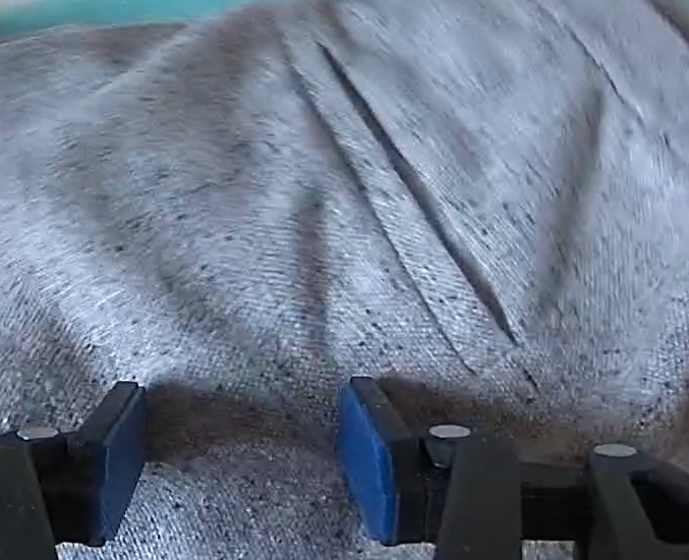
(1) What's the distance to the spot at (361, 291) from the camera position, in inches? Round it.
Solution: Looks like 6 inches.
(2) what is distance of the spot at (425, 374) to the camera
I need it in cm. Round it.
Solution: Close to 16 centimetres.
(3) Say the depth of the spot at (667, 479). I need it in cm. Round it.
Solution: Around 9 centimetres.
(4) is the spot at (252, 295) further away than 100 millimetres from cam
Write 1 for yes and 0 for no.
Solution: 1
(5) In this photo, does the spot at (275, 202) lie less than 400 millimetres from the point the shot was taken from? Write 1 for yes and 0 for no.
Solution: 1
